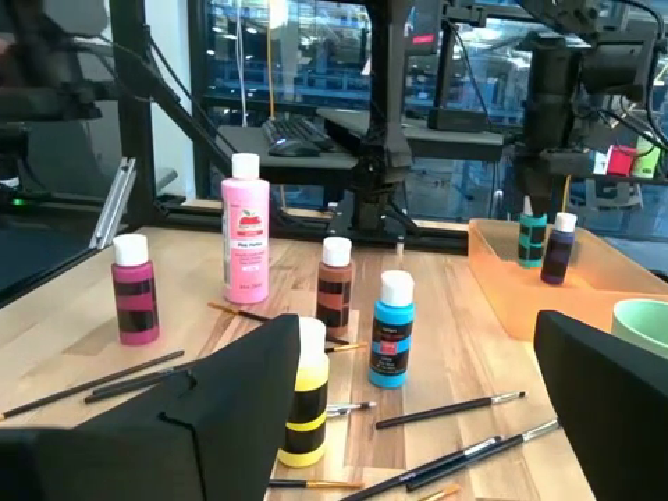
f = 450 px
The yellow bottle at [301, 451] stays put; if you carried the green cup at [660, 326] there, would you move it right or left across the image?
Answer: Left
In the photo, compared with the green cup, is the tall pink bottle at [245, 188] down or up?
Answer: Up
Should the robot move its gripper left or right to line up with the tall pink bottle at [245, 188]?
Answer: Left
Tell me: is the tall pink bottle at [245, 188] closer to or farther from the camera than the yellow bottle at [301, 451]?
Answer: Farther
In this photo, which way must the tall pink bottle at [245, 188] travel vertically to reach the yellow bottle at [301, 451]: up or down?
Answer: Down
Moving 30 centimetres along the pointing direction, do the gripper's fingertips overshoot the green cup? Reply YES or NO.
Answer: YES
